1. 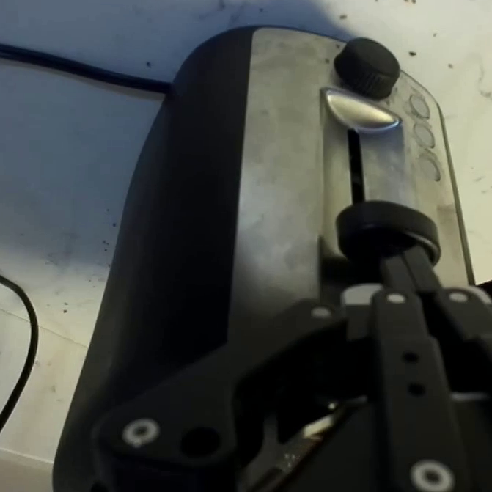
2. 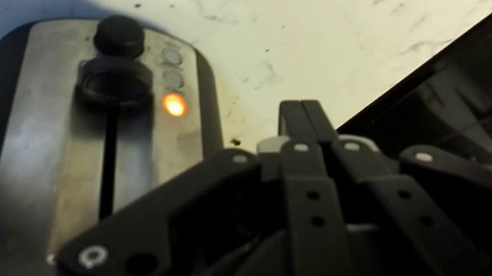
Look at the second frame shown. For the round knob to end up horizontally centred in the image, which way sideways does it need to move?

right

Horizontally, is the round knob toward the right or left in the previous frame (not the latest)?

right

